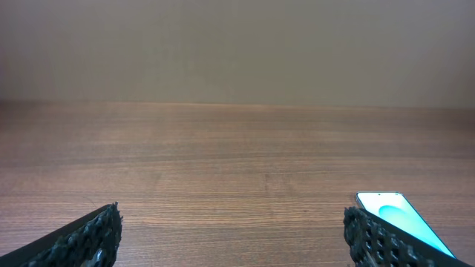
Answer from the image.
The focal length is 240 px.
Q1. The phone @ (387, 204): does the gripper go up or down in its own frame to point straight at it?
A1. In the gripper's own frame, the vertical direction toward the phone @ (387, 204) is down.

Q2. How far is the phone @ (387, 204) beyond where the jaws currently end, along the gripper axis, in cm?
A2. The remaining forward travel before the fingers are even with the phone @ (387, 204) is 18.5 cm.

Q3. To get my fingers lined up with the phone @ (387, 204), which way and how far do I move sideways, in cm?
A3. The left-right offset of the phone @ (387, 204) with respect to the end effector is 20.8 cm to the right.

